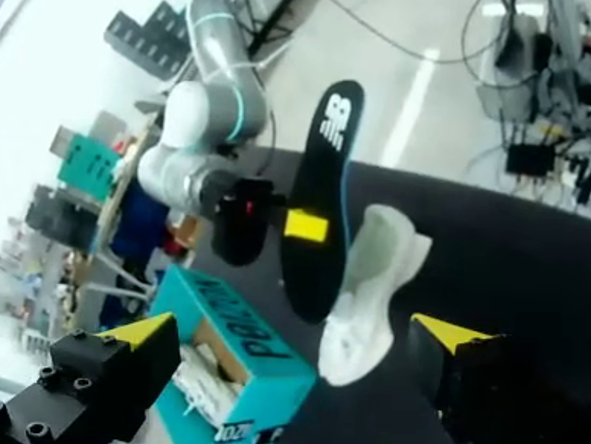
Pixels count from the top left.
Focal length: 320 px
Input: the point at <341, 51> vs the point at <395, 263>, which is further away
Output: the point at <341, 51>
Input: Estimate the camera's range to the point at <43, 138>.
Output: around 2.15 metres
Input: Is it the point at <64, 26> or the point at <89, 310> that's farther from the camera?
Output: the point at <89, 310>
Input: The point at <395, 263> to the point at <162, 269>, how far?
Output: around 2.52 metres
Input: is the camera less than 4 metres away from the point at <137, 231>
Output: yes
